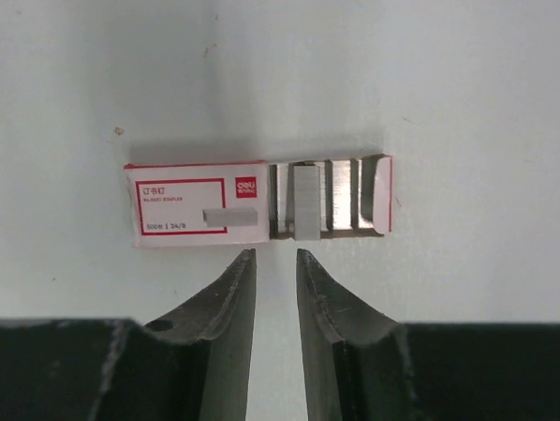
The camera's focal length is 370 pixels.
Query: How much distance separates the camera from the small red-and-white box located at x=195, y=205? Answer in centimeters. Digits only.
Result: 17.4
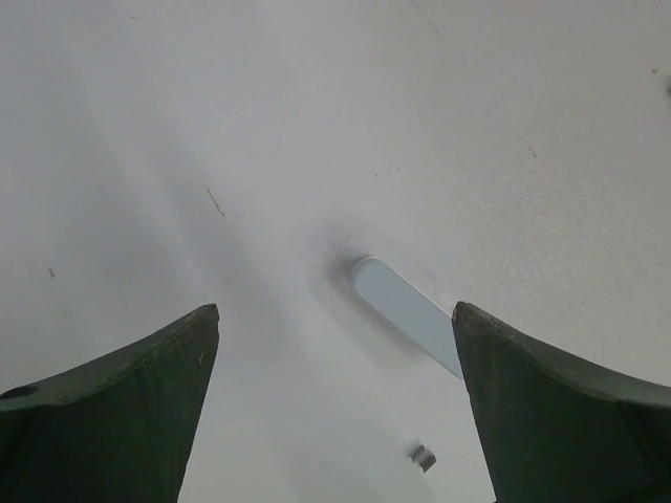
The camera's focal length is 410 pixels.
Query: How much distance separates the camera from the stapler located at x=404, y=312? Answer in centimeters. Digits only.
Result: 27.3
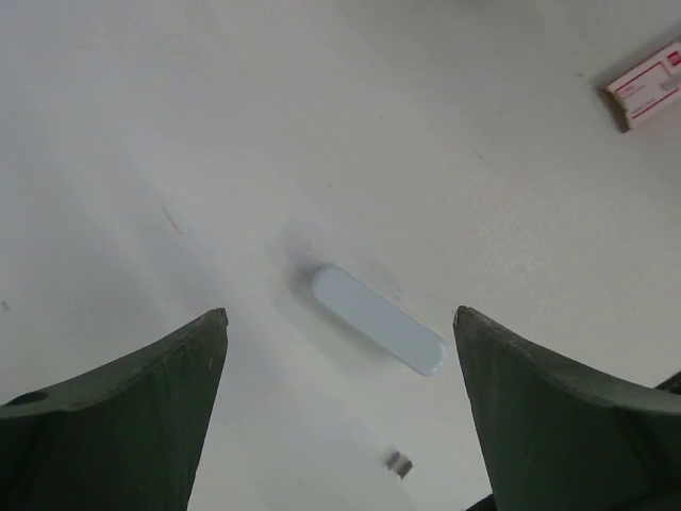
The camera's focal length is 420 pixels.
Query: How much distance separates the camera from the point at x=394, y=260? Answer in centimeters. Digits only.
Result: 32.0
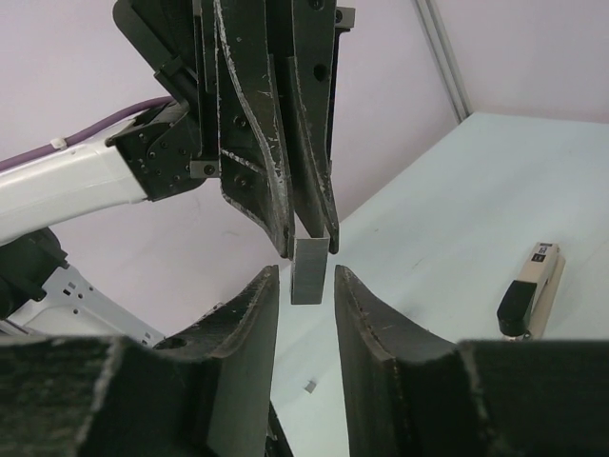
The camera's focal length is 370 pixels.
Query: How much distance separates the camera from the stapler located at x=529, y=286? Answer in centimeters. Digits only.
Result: 41.3
